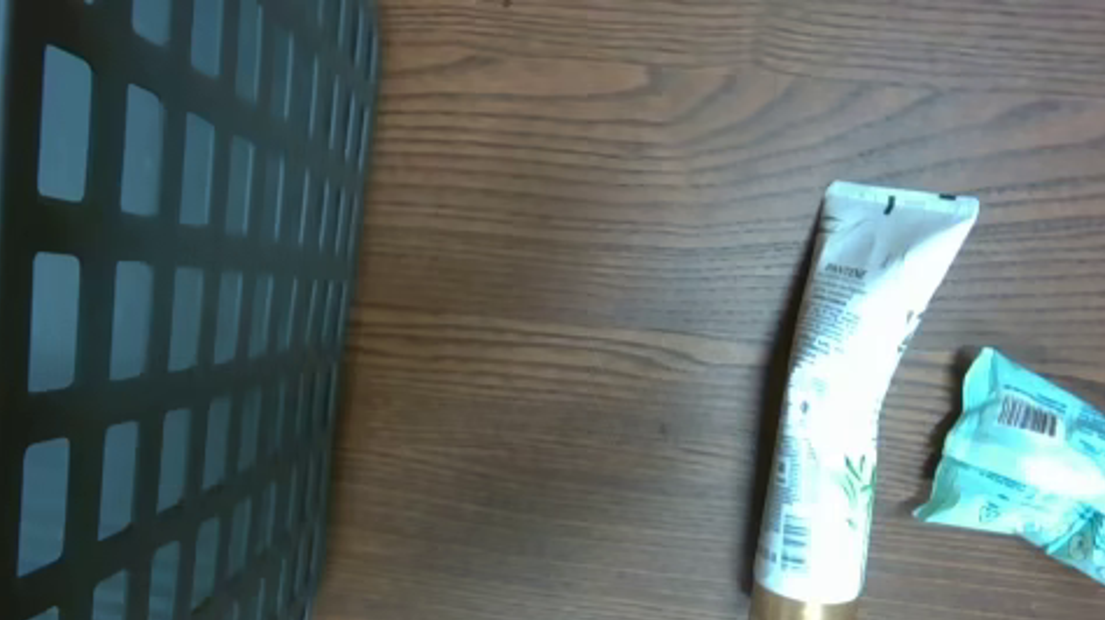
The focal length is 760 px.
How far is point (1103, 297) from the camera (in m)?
0.352
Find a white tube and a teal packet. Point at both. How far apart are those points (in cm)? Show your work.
White tube: pixel (891, 234), depth ≈ 31.0 cm
Teal packet: pixel (1071, 485), depth ≈ 32.1 cm
Difference in the image plane ≈ 13.3 cm
Depth difference = 32.1 − 31.0 = 1.1 cm
Total distance = √(difference in the image plane² + depth difference²) = √(13.3² + 1.1²) = 13.3 cm
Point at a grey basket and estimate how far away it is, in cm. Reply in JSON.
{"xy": [99, 252], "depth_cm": 14.9}
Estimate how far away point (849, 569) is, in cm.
33.2
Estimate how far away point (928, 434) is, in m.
0.366
